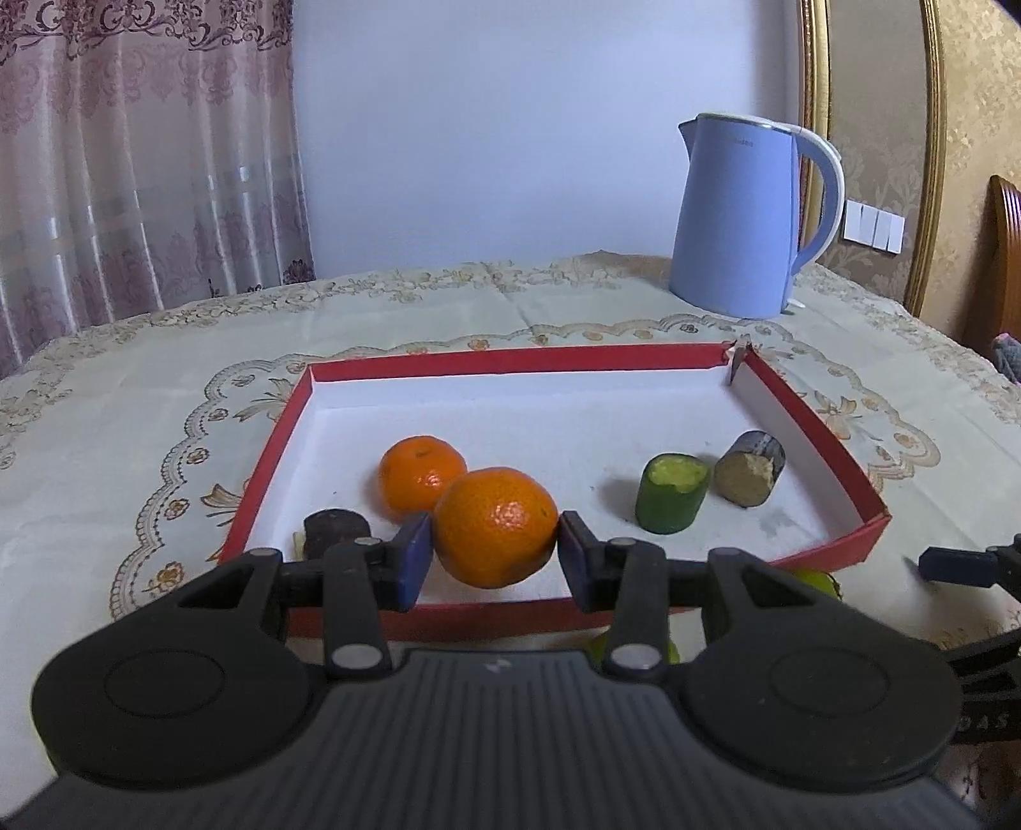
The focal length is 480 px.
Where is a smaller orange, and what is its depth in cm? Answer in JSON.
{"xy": [420, 468], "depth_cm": 21.3}
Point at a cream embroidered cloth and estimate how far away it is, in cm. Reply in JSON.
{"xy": [136, 428], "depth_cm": 29.3}
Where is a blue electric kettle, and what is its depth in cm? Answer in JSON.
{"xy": [739, 257], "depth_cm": 45.3}
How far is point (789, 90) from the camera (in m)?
0.71
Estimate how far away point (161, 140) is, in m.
0.65
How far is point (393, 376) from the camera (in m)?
0.31
